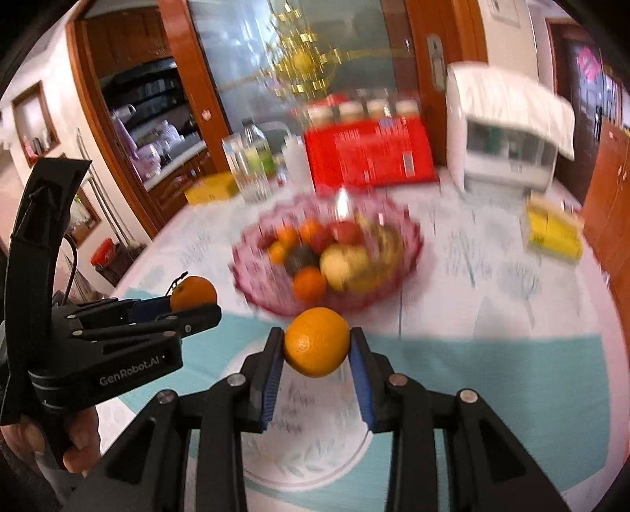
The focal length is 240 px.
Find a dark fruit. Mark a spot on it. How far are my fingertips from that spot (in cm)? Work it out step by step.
Where the fingertips would meet: pixel (318, 337), depth ≈ 12.9 cm
Dark fruit: pixel (302, 256), depth ≈ 33.8 cm
Ahead = object depth - fingertip depth = 33.8 - 12.9 = 20.9 cm
Right of the fingertips ≈ -1.9 cm
Down from the fingertips ≈ -5.6 cm
Straight-line distance = sqrt(ahead^2 + right^2 + down^2) = sqrt(20.9^2 + (-1.9)^2 + (-5.6)^2) = 21.7 cm
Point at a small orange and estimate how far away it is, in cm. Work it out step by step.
Position in the image: (309, 283)
Opposite edges: (298, 271), (319, 299)
Size in pixels = sqrt((319 - 298)^2 + (299 - 271)^2) = 35 px
Actual size ≈ 4.6 cm
Distance from the camera = focal length * actual size / size in pixels = 240 * 4.6 / 35 = 31.5 cm
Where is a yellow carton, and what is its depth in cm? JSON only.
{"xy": [215, 187], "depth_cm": 63.9}
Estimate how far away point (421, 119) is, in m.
0.424
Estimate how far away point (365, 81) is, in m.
0.487
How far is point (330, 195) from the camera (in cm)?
42.8
